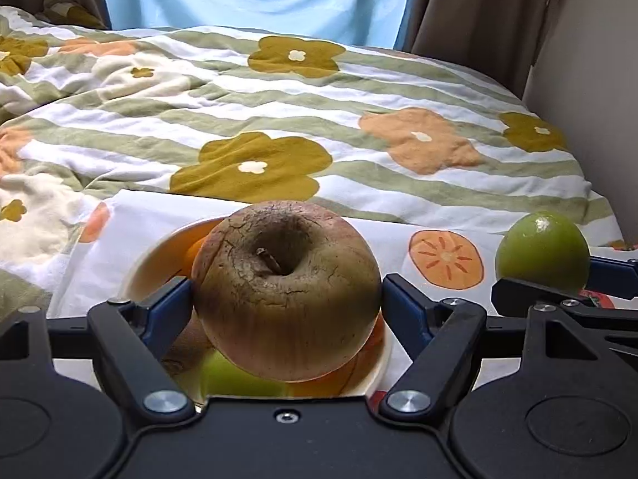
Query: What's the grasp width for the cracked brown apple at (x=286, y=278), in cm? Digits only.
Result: 6.4
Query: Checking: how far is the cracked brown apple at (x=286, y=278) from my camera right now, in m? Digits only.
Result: 0.131
